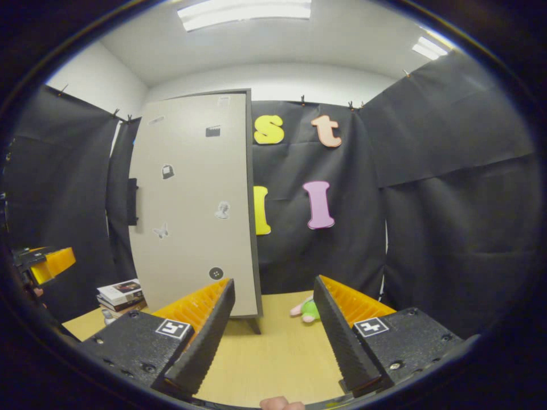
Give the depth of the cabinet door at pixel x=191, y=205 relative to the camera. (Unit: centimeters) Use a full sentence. In this image, the depth of the cabinet door at pixel x=191, y=205 is roughly 48.3 cm.
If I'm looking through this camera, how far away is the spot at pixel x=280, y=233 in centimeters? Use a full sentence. Seen from the camera, the spot at pixel x=280, y=233 lies at a depth of 106.0 cm.
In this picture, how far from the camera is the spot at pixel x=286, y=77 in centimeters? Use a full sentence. Seen from the camera, the spot at pixel x=286, y=77 lies at a depth of 123.1 cm.
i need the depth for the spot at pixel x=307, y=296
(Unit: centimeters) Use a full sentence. The spot at pixel x=307, y=296 is at a depth of 89.3 cm.
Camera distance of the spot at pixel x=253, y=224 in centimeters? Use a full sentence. In this image, the depth of the spot at pixel x=253, y=224 is roughly 49.9 cm.
